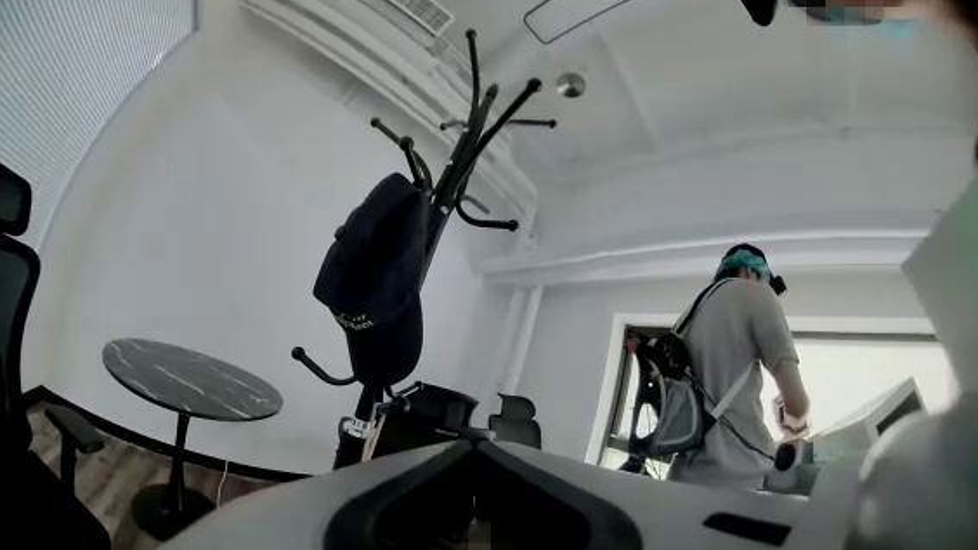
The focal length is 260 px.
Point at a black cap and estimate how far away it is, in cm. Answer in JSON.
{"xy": [371, 276], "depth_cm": 27.9}
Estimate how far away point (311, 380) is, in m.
1.457
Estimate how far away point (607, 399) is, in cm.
170.5
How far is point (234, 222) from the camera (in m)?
1.183
